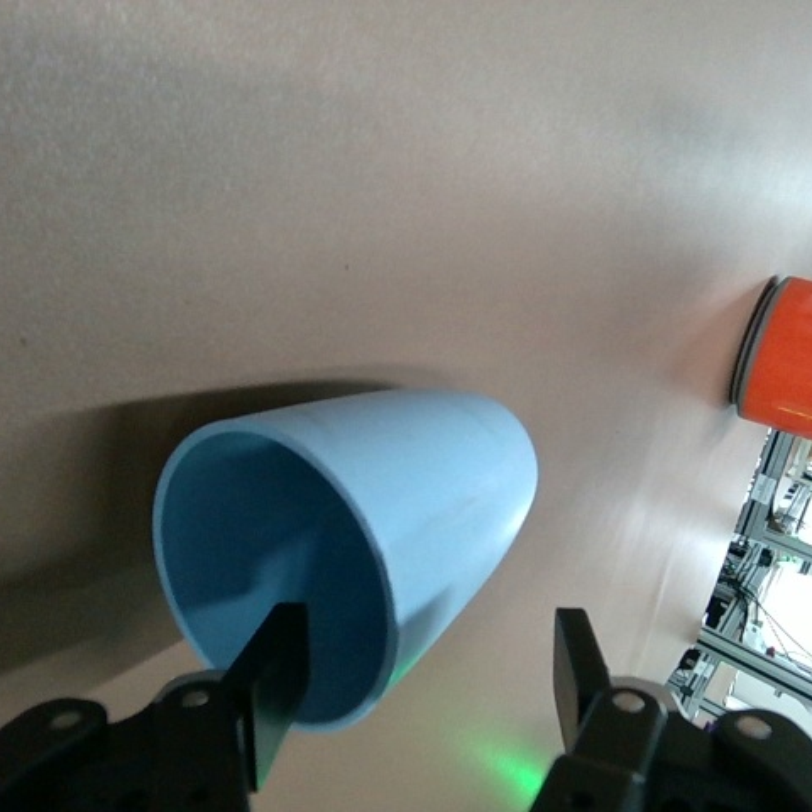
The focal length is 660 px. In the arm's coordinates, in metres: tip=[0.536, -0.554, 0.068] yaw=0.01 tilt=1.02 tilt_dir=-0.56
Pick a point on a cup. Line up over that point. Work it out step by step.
Cup: pixel (416, 481)
Going straight down, the gripper lands at: (282, 568)
Gap right in the picture ≈ 0.013 m
Gap up in the picture ≈ 0.043 m
Picture right, in the arm's axes = (cos(yaw), sin(yaw)) = (cos(0.01), sin(0.01)) = (1.000, 0.010)
Picture up, in the arm's axes = (-sin(yaw), cos(yaw)) = (-0.010, 1.000)
Move = gap right × picture right + gap up × picture up = 0.013 × (1.000, 0.010) + 0.043 × (-0.010, 1.000) = (0.013, 0.043) m
Goal = tip + move = (0.536, -0.554) + (0.013, 0.043) = (0.549, -0.511) m
Length of the move = √(0.013² + 0.043²) = 0.045 m
Lined up already (within 0.02 m)? 0.045 ≥ 0.02, so no
